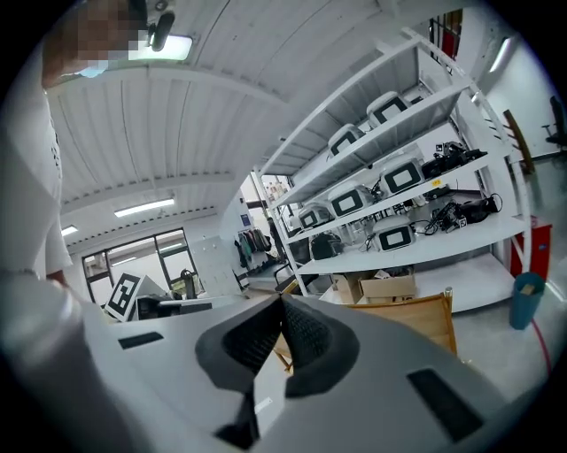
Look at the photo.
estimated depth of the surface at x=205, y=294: 3.264 m
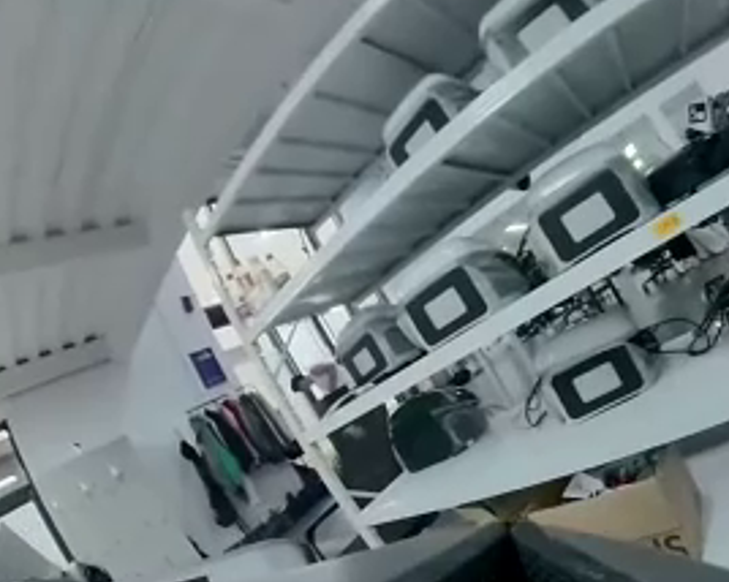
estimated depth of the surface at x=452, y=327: 1.109 m
